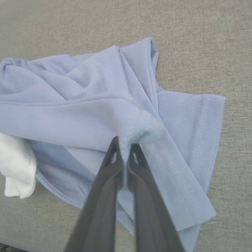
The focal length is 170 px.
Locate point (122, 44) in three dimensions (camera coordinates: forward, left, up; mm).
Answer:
(204, 4, 96)

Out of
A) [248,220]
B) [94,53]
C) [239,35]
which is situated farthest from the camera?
[94,53]

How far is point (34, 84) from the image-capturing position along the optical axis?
0.185m

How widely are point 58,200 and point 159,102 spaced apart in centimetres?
16.0

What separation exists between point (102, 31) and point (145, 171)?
0.204m

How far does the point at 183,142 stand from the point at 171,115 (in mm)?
27

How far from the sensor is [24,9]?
1.026 ft

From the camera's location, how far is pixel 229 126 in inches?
5.96

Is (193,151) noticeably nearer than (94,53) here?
Yes

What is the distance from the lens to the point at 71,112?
0.477 feet

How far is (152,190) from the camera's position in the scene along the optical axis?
69mm

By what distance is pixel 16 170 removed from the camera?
16.5cm

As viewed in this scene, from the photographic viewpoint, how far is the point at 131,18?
8.28 inches

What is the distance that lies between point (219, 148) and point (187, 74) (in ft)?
0.250

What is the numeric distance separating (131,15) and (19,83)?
15.9cm

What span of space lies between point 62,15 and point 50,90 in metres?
0.158

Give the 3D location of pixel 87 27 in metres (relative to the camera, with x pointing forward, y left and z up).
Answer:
(0.230, 0.051, 0.135)

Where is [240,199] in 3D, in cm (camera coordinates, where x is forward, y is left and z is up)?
(14.1, -9.3, -5.9)

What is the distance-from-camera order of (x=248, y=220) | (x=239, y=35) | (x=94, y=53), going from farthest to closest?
(x=94, y=53) → (x=239, y=35) → (x=248, y=220)

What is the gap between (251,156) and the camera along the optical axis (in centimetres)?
14.3

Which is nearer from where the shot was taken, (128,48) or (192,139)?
(192,139)

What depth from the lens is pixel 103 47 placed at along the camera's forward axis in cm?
21.2
